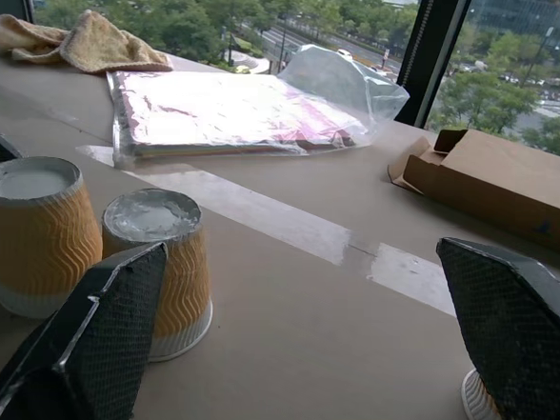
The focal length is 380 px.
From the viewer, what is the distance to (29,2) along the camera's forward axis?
1022 mm

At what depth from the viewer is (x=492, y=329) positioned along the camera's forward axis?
0.078 m

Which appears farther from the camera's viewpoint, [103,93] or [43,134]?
[103,93]

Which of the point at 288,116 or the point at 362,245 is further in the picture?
the point at 288,116

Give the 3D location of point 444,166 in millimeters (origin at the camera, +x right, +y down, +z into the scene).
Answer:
(164, -44, 381)

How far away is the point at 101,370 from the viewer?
0.209ft

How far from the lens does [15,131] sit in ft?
1.331

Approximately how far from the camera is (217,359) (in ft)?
0.718

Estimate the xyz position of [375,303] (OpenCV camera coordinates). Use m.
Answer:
(0.069, 0.067, 0.273)

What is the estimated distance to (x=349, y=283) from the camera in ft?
0.935

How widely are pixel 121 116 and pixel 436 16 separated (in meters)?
0.547

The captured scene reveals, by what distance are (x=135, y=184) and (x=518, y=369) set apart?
0.341 meters

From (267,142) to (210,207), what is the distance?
5.29 inches

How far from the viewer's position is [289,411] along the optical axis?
20.0 centimetres

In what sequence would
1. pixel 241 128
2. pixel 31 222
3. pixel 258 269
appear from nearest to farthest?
pixel 31 222, pixel 258 269, pixel 241 128

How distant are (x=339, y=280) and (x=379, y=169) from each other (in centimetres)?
20.8

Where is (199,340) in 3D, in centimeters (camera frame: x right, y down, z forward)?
(-4.9, 7.9, 22.7)

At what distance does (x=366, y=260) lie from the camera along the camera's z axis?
309 mm

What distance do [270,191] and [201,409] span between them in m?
0.220

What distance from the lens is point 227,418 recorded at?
192 millimetres

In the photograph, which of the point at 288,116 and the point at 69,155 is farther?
the point at 288,116

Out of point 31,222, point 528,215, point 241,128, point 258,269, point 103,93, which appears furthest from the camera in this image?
point 103,93

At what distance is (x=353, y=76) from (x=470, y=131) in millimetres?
169
